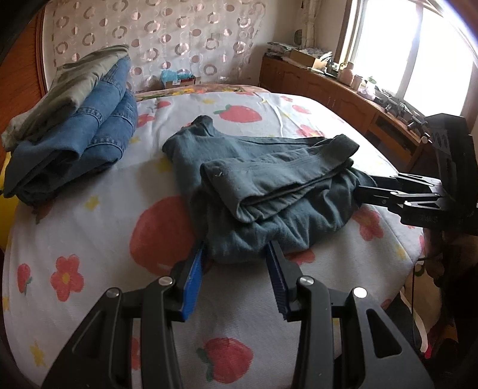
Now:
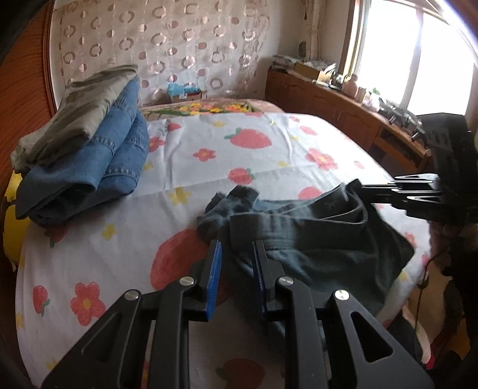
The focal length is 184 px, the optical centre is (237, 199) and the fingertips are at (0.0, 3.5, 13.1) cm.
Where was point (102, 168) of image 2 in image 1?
[87, 136]
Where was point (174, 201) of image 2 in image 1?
[158, 170]
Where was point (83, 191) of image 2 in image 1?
[67, 161]
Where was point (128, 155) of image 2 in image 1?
[115, 127]
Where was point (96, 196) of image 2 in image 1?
[81, 167]
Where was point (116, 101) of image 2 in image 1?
[105, 76]
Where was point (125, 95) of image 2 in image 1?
[114, 72]
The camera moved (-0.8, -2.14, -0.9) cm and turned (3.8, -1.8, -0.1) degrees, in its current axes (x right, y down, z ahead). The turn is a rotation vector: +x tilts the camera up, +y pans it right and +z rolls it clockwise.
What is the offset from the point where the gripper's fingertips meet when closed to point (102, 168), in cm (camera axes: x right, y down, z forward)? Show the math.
In image 1: (87, 136)
Lens distortion: too large to triangulate
Depth ≈ 14.1 cm
Right of the camera ≈ -13.2 cm
Down from the camera ≈ -3.0 cm
Offset = (right, down, depth) - fingertips = (-13.2, -3.0, 14.1) - (0.0, 3.5, 13.1) = (-13.2, -6.5, 1.0) cm
Would the fingertips close on that exact spot? no
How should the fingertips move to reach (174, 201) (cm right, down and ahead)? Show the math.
In image 1: (158, 170)
Lens distortion: too large to triangulate
Depth ≈ 19.9 cm
Right of the camera ≈ -7.2 cm
Down from the camera ≈ 0.3 cm
Offset = (right, down, depth) - fingertips = (-7.2, 0.3, 19.9) - (0.0, 3.5, 13.1) = (-7.2, -3.2, 6.8) cm
Would the fingertips close on that exact spot? no
